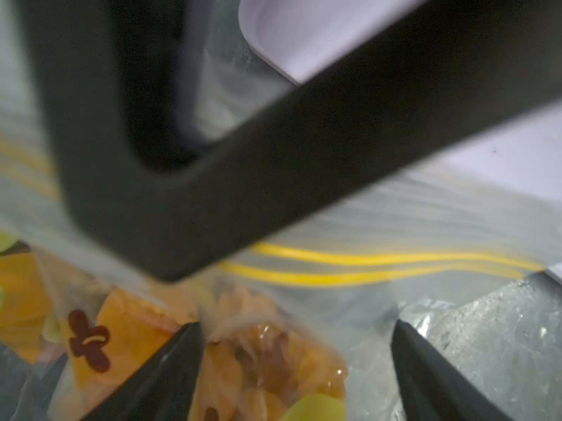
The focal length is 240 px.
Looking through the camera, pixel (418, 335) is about 0.083 meters away.
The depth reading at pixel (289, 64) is 0.162 meters.
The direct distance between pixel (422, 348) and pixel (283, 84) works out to 0.160 meters.
